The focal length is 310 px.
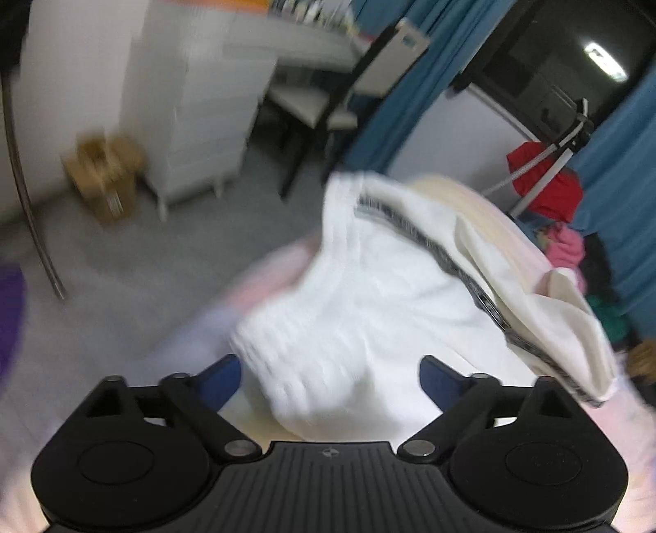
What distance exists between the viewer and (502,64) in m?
1.251

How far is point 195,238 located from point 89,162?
57.3cm

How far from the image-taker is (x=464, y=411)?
0.238 ft

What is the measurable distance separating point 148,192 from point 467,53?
1798 mm

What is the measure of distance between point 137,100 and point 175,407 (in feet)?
4.133

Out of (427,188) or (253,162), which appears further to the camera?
(253,162)

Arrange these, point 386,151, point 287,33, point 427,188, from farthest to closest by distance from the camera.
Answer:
point 386,151, point 287,33, point 427,188

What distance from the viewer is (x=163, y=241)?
1.067 metres

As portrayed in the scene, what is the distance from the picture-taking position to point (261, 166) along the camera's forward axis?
5.127 ft

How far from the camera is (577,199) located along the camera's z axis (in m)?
1.032

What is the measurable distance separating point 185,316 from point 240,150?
0.713 m

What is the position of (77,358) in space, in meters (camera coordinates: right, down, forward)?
(-0.784, 0.226, 0.706)

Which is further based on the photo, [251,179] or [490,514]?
[251,179]

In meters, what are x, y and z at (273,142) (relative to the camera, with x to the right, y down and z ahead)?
(-0.336, -0.900, 1.752)

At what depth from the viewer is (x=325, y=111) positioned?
1.135 meters

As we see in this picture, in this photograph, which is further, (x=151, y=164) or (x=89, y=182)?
(x=151, y=164)

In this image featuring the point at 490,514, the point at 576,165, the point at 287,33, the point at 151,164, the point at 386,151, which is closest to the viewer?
the point at 490,514

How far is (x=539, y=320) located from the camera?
32.0 cm

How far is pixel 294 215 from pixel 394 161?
87.9 centimetres

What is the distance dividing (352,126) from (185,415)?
5.124 ft

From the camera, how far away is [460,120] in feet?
4.949

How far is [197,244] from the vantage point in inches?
44.27

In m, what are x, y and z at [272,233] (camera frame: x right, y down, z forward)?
(-0.240, -0.233, 1.317)
